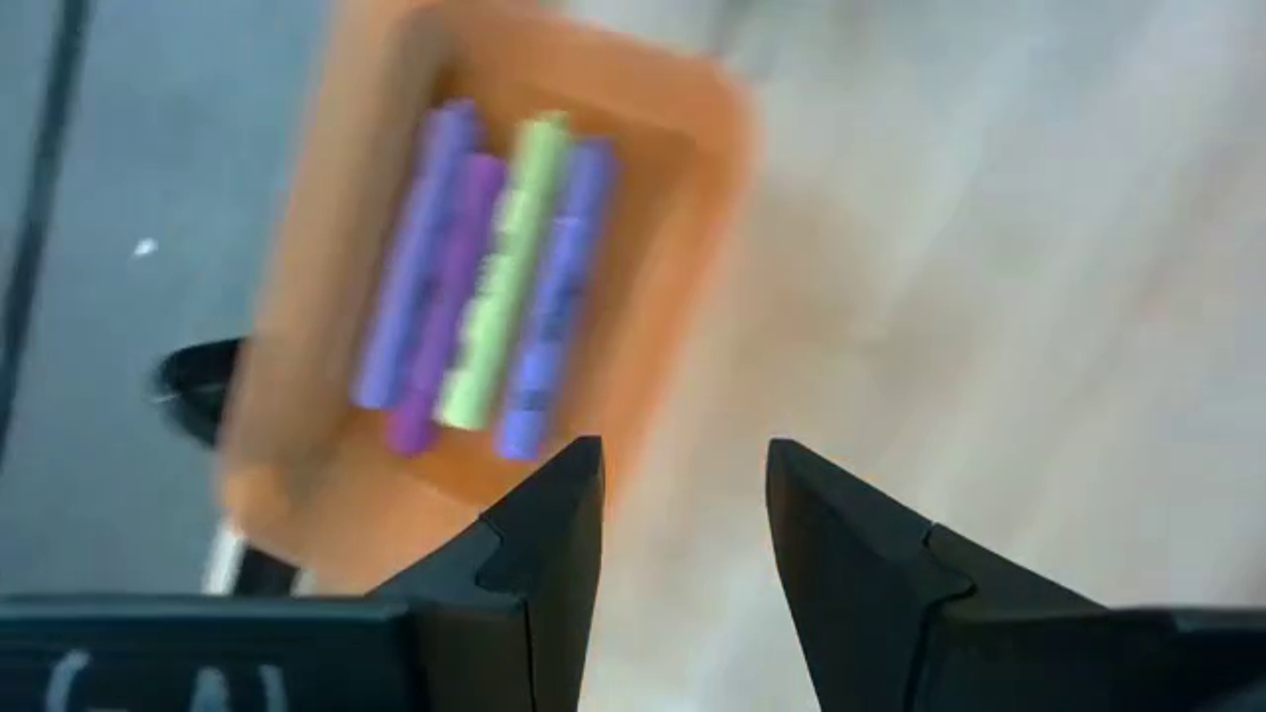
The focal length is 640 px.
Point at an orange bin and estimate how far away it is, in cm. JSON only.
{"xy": [349, 507], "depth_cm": 23.7}
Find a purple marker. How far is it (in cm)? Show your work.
Location: (590, 167)
Edge pixels: (514, 458), (601, 141)
Size in the image = √((601 - 514)² + (458 - 141)²) = 329 px
Real size ≈ 11.9 cm
Depth = focal length · real size / size in the image = 640 · 11.9 / 329 = 23.1 cm
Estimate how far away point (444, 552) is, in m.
0.065
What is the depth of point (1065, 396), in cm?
21.1
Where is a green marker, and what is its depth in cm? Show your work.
Location: (525, 206)
Edge pixels: (459, 428), (553, 114)
Size in the image = √((553 - 459)² + (428 - 114)²) = 328 px
Real size ≈ 11.7 cm
Depth = focal length · real size / size in the image = 640 · 11.7 / 328 = 22.8 cm
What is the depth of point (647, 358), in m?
0.240
